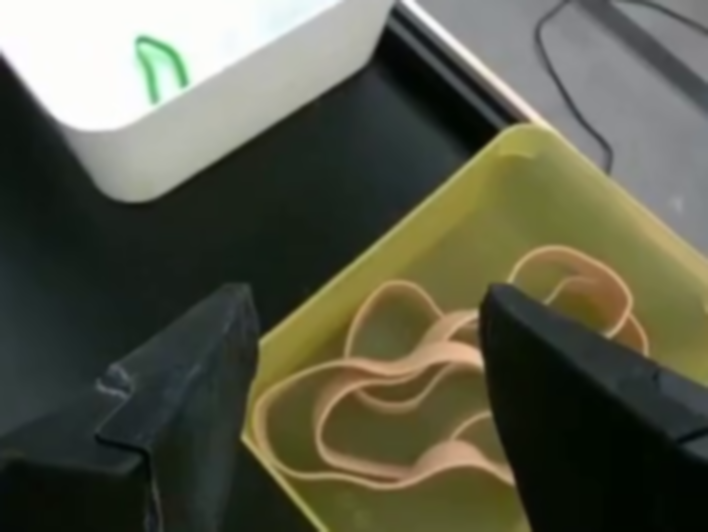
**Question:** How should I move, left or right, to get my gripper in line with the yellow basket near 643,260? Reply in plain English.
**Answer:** Right!

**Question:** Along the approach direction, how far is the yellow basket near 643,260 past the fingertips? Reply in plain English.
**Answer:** 165 millimetres from the fingertips.

